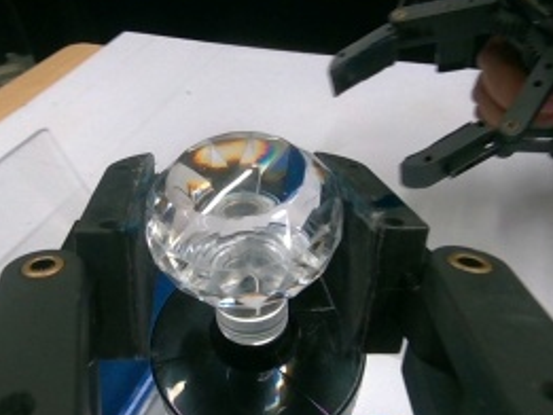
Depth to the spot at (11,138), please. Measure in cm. Looks like 41.5 cm.
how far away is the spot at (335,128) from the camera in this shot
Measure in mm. Depth: 428 mm.
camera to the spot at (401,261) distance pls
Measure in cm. It's 8.6 cm away.
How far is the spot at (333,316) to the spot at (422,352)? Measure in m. Somewhere around 0.029 m.
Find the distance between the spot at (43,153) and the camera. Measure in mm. Maybe 257 mm.
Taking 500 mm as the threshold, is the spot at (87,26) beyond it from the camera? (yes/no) yes
